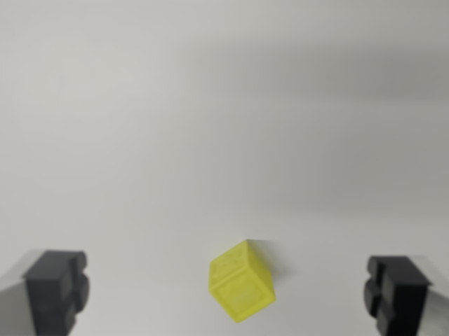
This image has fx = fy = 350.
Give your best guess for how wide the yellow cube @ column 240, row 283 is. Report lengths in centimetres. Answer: 6.9 centimetres
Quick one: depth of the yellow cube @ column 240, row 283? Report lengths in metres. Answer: 0.386 metres
